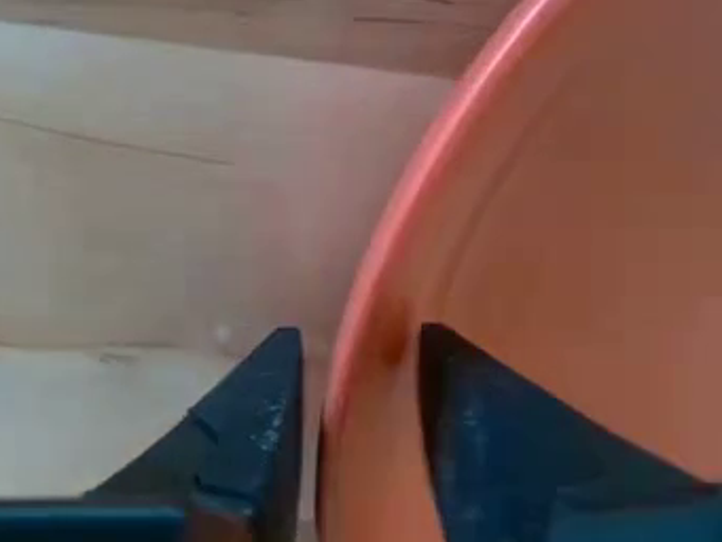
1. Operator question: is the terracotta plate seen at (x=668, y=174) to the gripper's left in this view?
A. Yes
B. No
B
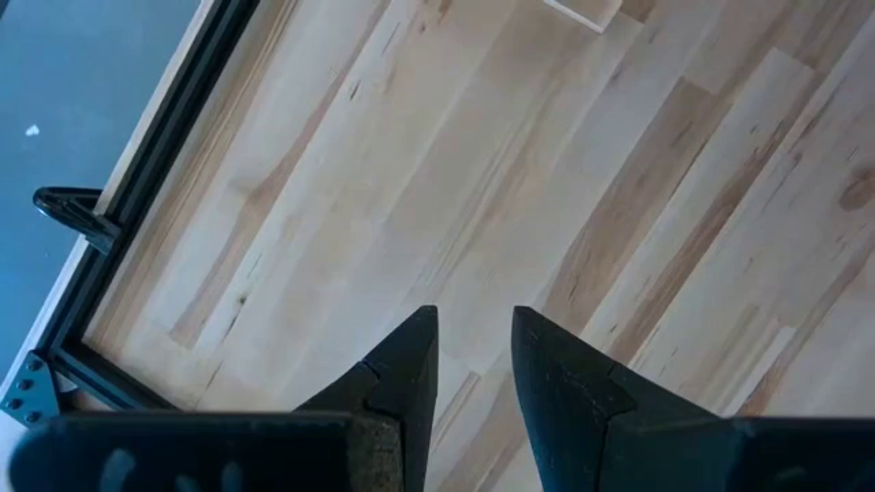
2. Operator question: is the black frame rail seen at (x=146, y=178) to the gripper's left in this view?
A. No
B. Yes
B
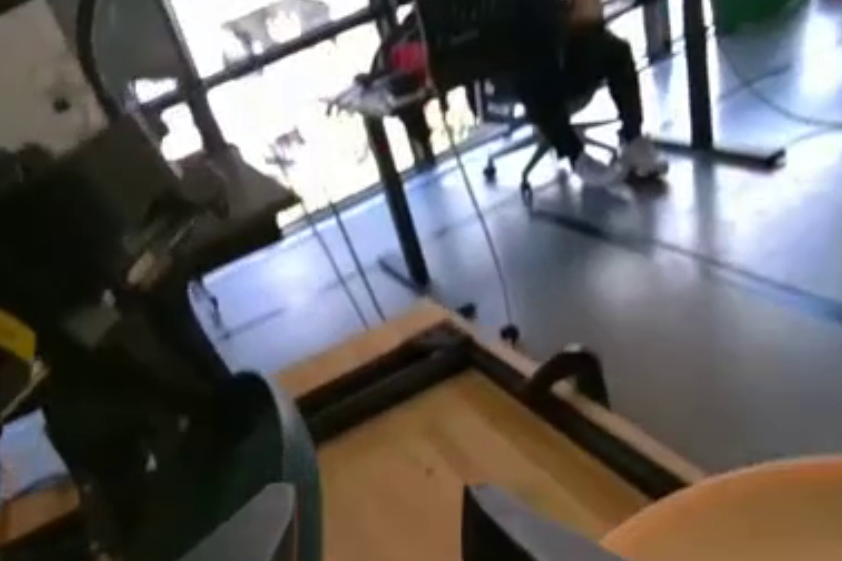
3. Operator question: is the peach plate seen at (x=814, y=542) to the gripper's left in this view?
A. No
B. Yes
A
